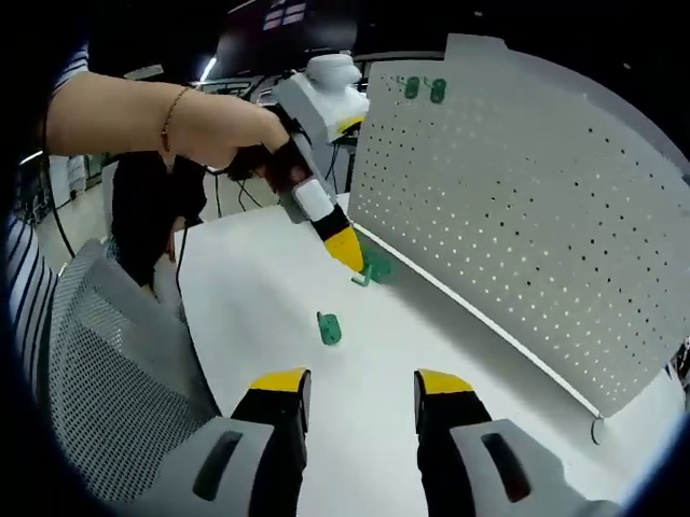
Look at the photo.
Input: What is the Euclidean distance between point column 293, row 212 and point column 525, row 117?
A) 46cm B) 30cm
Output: B) 30cm
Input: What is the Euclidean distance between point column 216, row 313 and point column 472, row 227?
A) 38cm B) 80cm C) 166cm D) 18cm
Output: A) 38cm
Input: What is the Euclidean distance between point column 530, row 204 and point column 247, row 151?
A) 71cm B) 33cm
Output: B) 33cm
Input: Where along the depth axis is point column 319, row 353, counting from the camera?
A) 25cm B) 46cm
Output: A) 25cm
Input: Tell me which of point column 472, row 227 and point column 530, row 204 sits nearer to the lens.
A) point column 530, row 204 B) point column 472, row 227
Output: A) point column 530, row 204
